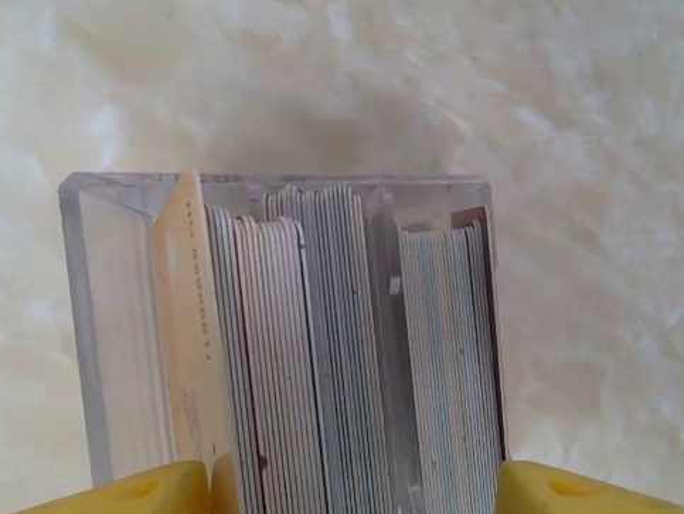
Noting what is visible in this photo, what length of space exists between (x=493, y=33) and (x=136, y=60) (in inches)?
4.97

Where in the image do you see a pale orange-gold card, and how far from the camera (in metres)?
(189, 343), 0.109 metres

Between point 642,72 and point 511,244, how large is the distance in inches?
4.05

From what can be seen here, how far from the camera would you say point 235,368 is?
98 mm

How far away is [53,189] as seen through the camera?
0.150 meters

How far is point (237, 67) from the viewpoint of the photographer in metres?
0.170

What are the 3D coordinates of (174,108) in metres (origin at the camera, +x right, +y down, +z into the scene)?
(-0.048, -0.043, 0.163)

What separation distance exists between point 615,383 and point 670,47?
5.85 inches

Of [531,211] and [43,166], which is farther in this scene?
[531,211]

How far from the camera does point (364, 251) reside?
0.117 m

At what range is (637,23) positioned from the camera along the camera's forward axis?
0.236 metres

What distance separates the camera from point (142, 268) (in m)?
0.157

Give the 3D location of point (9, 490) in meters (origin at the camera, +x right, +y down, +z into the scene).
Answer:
(-0.086, 0.060, 0.141)

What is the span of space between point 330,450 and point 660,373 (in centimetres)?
18.5

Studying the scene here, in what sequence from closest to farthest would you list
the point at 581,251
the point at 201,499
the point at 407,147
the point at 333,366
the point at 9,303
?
the point at 201,499 → the point at 333,366 → the point at 9,303 → the point at 407,147 → the point at 581,251

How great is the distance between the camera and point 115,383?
0.499 feet

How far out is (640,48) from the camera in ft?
0.773

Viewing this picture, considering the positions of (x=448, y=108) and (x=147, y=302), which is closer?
(x=147, y=302)

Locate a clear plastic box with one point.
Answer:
(111,343)

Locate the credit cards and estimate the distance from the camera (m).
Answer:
(323, 400), 0.107 m
